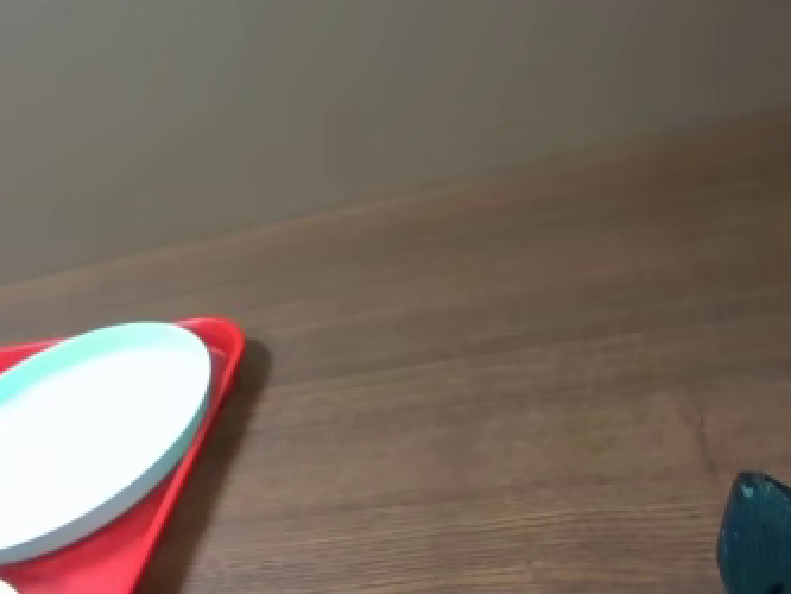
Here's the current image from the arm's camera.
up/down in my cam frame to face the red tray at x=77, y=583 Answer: down
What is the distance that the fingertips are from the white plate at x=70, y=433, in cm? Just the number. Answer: 40.5
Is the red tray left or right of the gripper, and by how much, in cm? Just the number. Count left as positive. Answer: 12.6
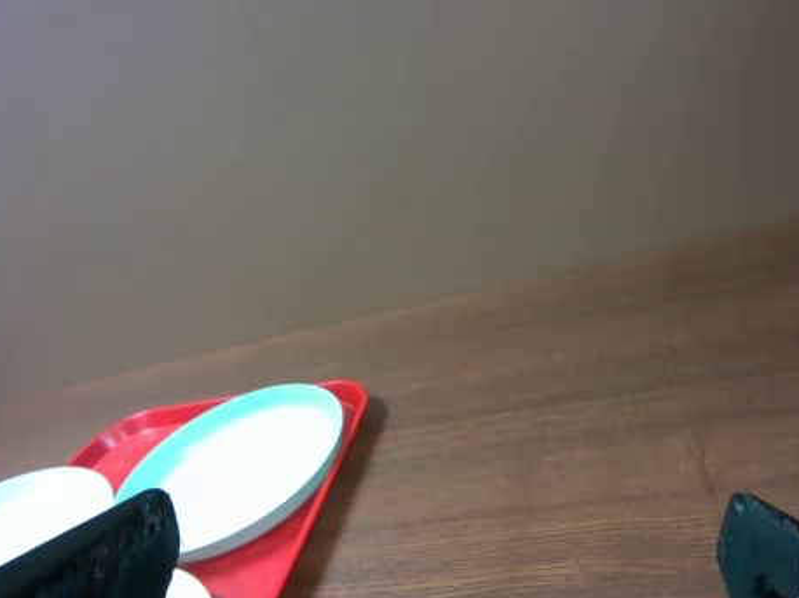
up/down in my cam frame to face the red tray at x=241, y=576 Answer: down
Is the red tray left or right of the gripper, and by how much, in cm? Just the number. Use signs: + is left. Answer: 12.9
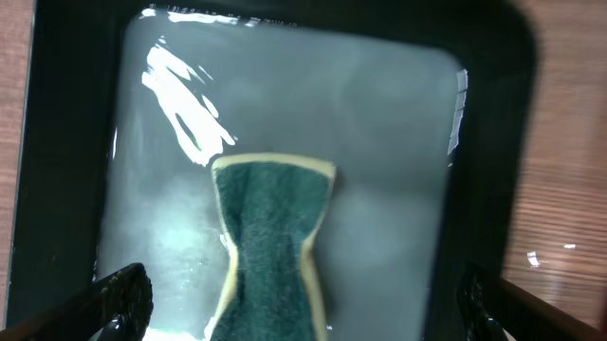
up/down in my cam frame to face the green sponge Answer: up
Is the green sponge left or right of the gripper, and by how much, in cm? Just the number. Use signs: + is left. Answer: 1.2
